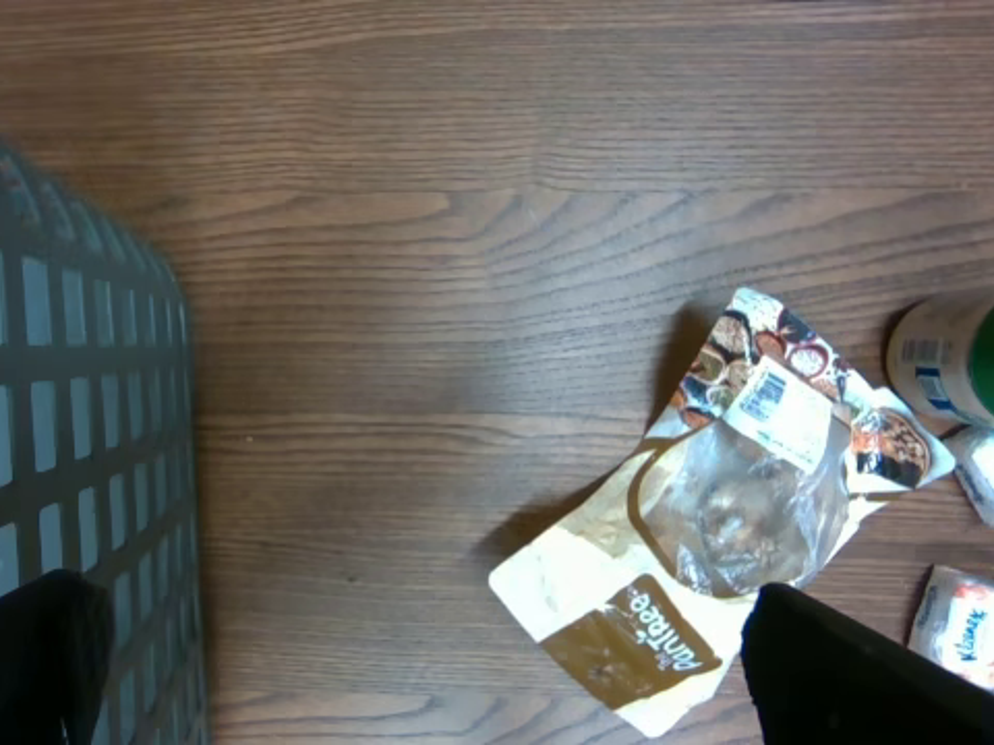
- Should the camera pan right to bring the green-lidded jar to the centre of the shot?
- Yes.
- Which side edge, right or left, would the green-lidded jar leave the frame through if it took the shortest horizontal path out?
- Right.
